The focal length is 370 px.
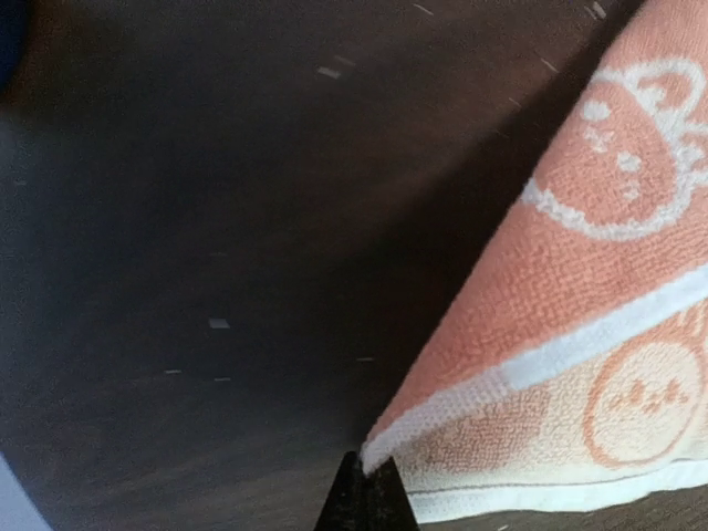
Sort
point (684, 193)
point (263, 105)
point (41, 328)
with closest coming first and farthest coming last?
1. point (684, 193)
2. point (263, 105)
3. point (41, 328)

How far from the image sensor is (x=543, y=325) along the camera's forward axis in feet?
0.255

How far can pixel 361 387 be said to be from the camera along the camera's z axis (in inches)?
4.50

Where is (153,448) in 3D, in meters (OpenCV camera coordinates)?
(-0.099, 0.081, 0.144)

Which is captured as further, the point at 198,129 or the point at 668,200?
the point at 198,129

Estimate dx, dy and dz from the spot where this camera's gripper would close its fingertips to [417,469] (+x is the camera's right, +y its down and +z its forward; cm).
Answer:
(1.4, 0.2, 0.4)

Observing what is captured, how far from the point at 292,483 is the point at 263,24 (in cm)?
16.5

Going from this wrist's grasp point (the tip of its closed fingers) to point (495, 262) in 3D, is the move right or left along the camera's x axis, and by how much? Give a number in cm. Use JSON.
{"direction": "right", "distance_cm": 3.0}

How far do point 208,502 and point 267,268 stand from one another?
0.121 m

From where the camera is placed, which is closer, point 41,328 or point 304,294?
point 304,294

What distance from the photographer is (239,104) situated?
0.106 m

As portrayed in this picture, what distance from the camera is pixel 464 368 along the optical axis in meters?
0.079

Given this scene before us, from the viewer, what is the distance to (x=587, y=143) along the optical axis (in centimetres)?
7.9

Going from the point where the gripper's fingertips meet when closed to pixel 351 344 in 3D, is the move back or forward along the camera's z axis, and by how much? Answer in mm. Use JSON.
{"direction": "forward", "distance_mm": 19}

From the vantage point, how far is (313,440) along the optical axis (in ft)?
0.400

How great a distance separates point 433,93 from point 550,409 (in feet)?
0.312

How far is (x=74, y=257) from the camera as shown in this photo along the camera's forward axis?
0.134m

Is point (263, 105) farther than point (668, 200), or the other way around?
point (263, 105)

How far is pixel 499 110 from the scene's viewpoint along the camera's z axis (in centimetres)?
9.1

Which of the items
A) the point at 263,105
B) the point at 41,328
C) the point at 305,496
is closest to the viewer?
the point at 263,105

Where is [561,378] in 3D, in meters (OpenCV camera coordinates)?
(0.055, 0.028, 0.091)

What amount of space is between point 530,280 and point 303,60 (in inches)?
3.51

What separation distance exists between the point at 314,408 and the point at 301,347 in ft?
0.073

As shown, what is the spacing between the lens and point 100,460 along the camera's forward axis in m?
0.160

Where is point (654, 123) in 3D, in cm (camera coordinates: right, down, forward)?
(7.9, -4.2, 7.4)

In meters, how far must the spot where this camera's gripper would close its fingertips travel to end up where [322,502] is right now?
0.052

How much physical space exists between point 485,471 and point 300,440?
64mm
